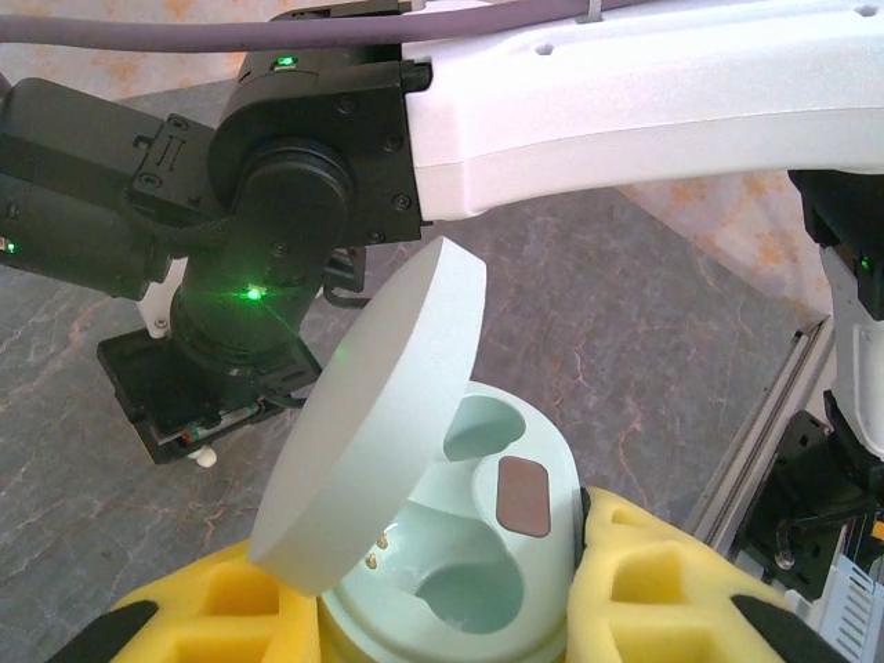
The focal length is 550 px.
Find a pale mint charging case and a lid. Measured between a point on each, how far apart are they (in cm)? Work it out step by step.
Pale mint charging case: pixel (421, 510), depth ≈ 8.0 cm
Lid: pixel (376, 417), depth ≈ 5.4 cm
Gap across the image ≈ 1.8 cm
Depth gap = 8.0 - 5.4 = 2.6 cm
Straight-line distance = sqrt(gap across the image^2 + depth gap^2) = sqrt(1.8^2 + 2.6^2) = 3.2 cm
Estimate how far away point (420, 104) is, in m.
0.16
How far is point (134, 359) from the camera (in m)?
0.27
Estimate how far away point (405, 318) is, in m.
0.07
